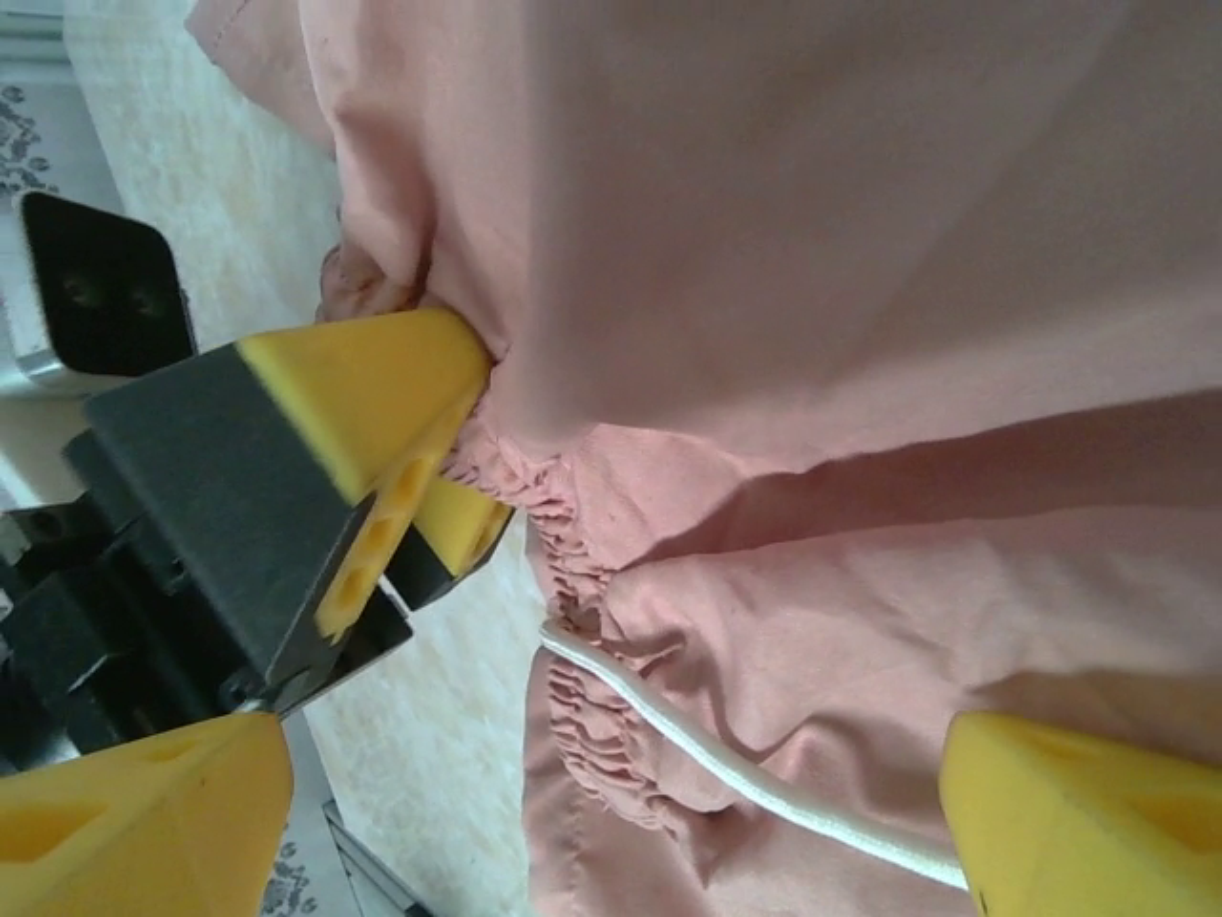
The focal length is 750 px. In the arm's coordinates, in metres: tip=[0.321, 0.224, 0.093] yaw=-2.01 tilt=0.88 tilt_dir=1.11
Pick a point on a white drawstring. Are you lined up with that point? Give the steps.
White drawstring: pixel (913, 854)
Going straight down, the gripper lands at: (785, 641)
Error right in the image ~ 0.026 m
Error up in the image ~ -0.019 m
Image right, in the arm's axes = (cos(yaw), sin(yaw)) = (cos(-2.01), sin(-2.01)) = (-0.425, -0.905)
Image up, in the arm's axes = (-sin(yaw), cos(yaw)) = (0.905, -0.425)
Move = error right * image right + error up * image up = 0.026 * (-0.425, -0.905) + (-0.019) * (0.905, -0.425) = (-0.028, -0.015) m
Target = tip + move = (0.321, 0.224) + (-0.028, -0.015) = (0.293, 0.209) m
Distance to move = sqrt((-0.028)**2 + (-0.015)**2) = 0.032 m
Lined up (within 0.02 m)? 0.032 >= 0.02, so no
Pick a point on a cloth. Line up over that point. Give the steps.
Cloth: pixel (842, 287)
Going straight down, the gripper lands at: (785, 641)
Error right in the image ~ -0.005 m (measured parallel to the ground, though from here the point appears right of the landing spot)
Error up in the image ~ 0.051 m
Image right, in the arm's axes = (cos(yaw), sin(yaw)) = (cos(-2.01), sin(-2.01)) = (-0.425, -0.905)
Image up, in the arm's axes = (-sin(yaw), cos(yaw)) = (0.905, -0.425)
Move = error right * image right + error up * image up = -0.005 * (-0.425, -0.905) + 0.051 * (0.905, -0.425) = (0.048, -0.017) m
Target = tip + move = (0.321, 0.224) + (0.048, -0.017) = (0.369, 0.207) m
Distance to move = sqrt(0.048**2 + (-0.017)**2) = 0.051 m
Lined up to begin with (within 0.02 m)? 0.051 >= 0.02, so no
